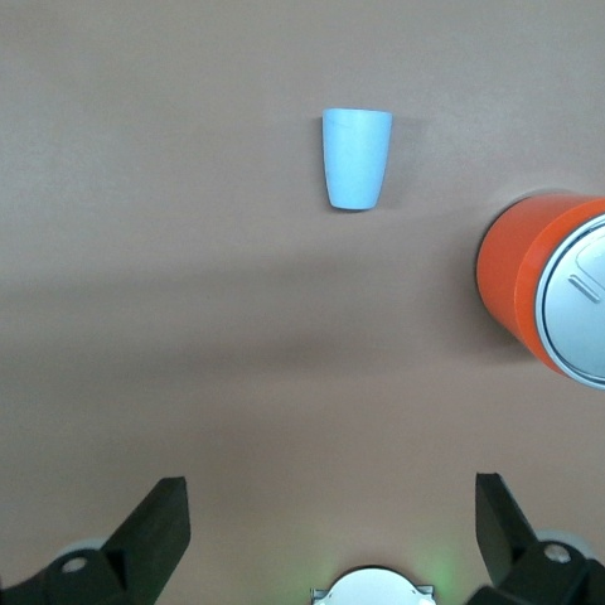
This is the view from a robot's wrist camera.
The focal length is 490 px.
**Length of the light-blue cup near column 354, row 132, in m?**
0.108

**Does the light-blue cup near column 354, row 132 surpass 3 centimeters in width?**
Yes.

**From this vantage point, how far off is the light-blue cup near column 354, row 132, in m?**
0.524

